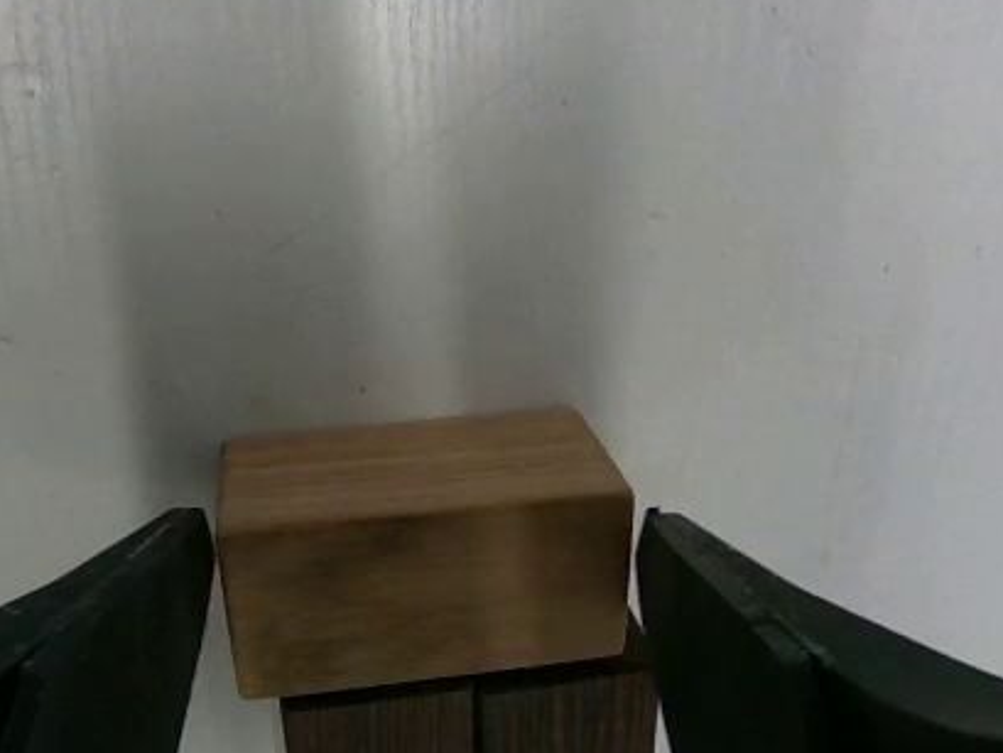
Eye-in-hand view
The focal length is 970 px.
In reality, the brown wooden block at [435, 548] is 3.9 cm wide.
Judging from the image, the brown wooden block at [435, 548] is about 5.9 cm long.
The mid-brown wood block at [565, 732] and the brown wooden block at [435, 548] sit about 4.3 cm from each other.
